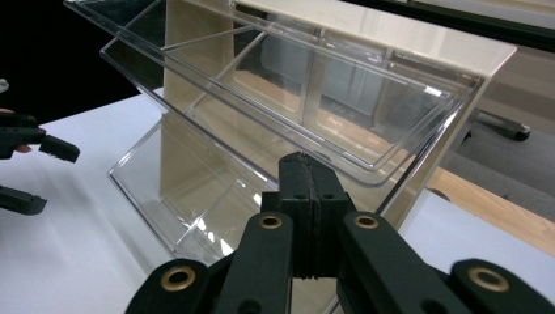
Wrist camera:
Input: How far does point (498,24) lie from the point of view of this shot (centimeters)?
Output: 84.9
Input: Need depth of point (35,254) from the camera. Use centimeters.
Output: 31.3
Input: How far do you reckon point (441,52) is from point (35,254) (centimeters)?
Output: 42.1
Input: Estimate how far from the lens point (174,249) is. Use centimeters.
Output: 24.5
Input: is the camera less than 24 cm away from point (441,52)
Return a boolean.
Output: true
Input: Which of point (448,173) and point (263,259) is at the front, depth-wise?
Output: point (263,259)
